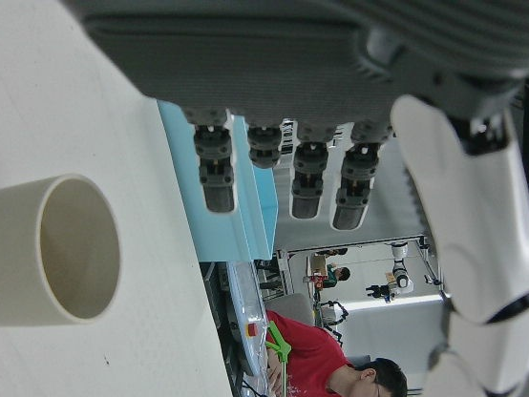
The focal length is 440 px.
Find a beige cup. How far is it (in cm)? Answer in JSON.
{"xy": [25, 255], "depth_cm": 19.3}
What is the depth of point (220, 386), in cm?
77.1
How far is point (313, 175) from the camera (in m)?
0.209
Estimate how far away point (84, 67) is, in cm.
45.3
